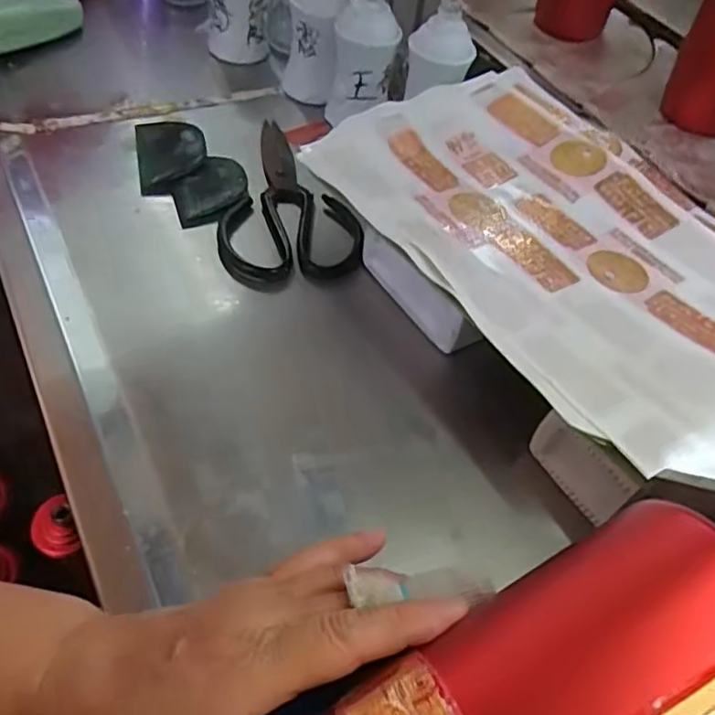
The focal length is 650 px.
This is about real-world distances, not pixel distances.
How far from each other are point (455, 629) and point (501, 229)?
0.963 ft

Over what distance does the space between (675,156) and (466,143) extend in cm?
21.1

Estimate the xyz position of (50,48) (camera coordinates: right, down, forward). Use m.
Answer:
(-0.281, -0.284, 0.599)

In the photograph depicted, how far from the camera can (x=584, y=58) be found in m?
0.671

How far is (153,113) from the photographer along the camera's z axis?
1.849 feet

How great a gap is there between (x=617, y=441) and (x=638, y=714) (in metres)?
0.161

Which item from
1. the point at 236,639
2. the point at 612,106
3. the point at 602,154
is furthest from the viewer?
the point at 612,106

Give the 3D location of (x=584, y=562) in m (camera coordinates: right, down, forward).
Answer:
(0.080, 0.072, 0.230)

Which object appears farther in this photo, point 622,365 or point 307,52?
point 307,52

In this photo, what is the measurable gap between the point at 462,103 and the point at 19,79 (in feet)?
1.275

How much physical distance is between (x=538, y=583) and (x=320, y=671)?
8.2 cm

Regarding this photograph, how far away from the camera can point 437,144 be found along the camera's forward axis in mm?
492

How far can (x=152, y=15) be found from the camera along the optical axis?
690 millimetres

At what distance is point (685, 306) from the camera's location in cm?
41.2

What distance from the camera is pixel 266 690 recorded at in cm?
21.7

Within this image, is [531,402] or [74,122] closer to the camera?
[531,402]

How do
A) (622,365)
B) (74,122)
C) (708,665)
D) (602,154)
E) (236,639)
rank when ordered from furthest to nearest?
1. (74,122)
2. (602,154)
3. (622,365)
4. (236,639)
5. (708,665)

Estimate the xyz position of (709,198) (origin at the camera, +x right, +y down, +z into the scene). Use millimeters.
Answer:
(287, -129, 532)

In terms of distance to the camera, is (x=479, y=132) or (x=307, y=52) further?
(x=307, y=52)

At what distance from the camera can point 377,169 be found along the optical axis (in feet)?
1.526

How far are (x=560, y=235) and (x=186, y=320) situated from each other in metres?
0.267

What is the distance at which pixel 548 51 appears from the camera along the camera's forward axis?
2.193 feet

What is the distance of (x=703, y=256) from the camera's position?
17.23 inches
